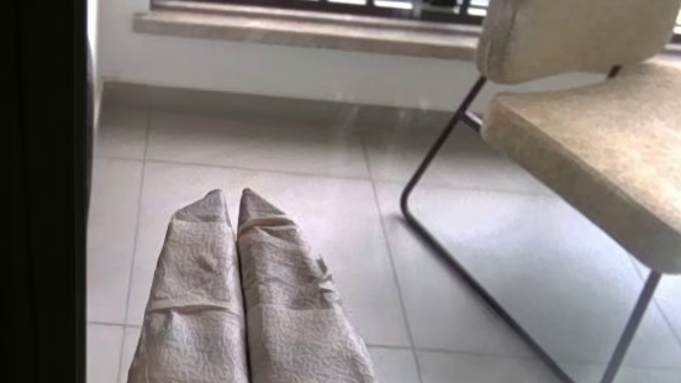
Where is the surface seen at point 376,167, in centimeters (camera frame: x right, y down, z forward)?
(8.5, -5.5, 216.5)

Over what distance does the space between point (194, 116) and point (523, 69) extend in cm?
84.9

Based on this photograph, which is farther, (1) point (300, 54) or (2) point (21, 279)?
(1) point (300, 54)

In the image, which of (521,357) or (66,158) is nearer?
(66,158)

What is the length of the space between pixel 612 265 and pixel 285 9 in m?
1.02

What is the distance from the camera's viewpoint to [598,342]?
1.81 m

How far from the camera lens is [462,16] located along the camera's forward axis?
2.33 metres

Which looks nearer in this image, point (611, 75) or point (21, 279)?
point (21, 279)

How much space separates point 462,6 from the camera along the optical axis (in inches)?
91.85

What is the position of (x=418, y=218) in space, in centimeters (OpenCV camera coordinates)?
(17.7, 7.0, 201.4)

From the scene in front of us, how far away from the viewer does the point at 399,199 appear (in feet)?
6.82

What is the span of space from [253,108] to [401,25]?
0.44 m

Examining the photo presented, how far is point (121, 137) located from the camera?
6.764 ft

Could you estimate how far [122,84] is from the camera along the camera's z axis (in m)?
2.17

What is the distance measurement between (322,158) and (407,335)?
23.90 inches

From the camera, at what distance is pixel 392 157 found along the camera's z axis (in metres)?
2.22

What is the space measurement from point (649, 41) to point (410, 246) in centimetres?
69.2

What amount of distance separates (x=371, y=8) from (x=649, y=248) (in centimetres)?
105.4

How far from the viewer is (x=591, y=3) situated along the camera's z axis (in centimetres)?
184.3

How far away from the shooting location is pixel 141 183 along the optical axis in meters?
1.93

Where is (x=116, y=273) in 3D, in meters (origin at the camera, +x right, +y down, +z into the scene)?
(-0.472, 0.175, 1.665)
